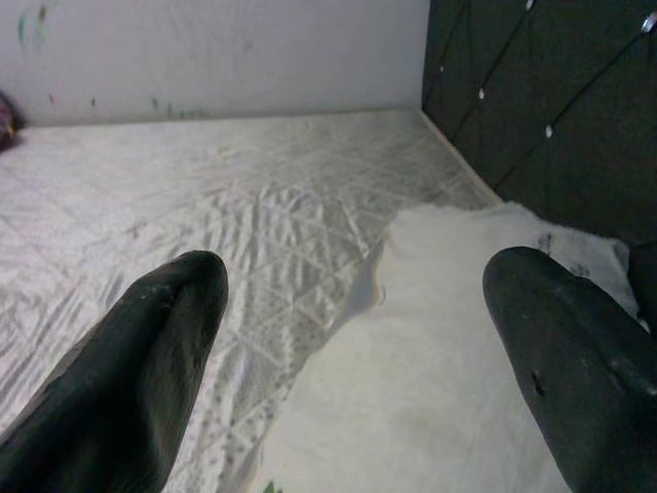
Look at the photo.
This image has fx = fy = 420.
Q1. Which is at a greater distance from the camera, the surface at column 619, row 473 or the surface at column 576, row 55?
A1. surface at column 576, row 55

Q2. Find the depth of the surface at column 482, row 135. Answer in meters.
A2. 0.891

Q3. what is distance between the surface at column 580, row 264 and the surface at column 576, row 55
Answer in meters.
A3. 0.334

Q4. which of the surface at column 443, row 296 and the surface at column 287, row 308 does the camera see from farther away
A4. surface at column 287, row 308

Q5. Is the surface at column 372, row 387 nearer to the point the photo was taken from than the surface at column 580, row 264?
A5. yes

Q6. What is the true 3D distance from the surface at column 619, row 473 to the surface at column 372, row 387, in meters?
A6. 0.283

